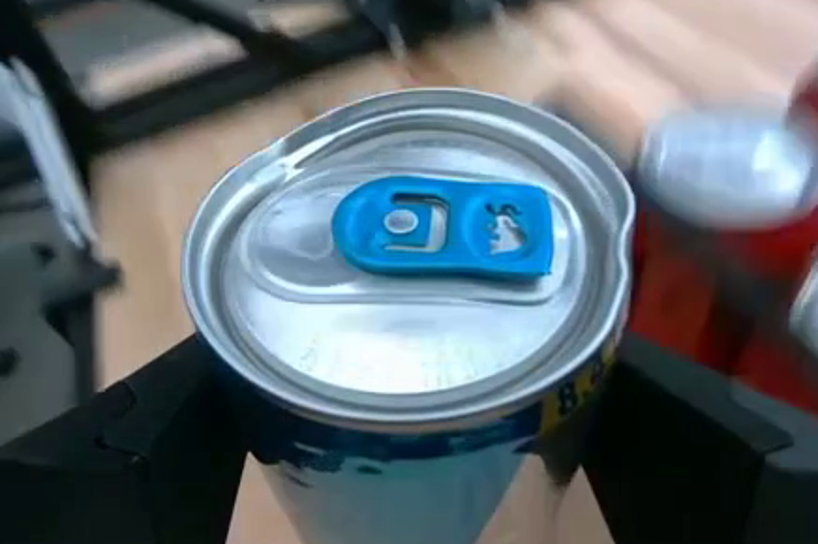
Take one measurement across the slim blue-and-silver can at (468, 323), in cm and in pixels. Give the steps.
Physical size ~ 4.8 cm
Opposite edges: (197, 323), (623, 323)
Apparent size = 623 - 197 = 426 px
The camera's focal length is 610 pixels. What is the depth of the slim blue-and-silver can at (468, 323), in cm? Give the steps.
Depth = focal length * physical size / apparent size = 610 * 4.8 / 426 = 6.9 cm
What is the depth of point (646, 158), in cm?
20.0
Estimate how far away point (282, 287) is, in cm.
7.3
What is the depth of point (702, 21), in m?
0.54
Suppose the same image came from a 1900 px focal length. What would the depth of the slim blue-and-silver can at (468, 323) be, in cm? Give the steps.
Depth = focal length * physical size / apparent size = 1900 * 4.8 / 426 = 21.4 cm
